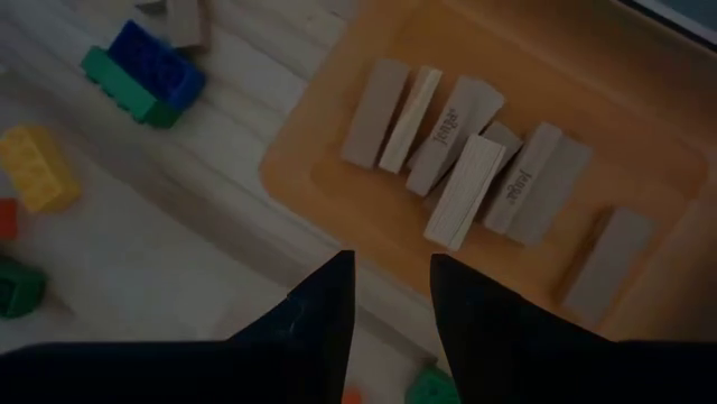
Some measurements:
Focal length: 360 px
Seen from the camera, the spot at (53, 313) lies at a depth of 29.4 cm.
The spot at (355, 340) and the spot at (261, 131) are 17.1 cm apart.
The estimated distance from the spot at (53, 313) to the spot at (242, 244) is 17.3 cm.
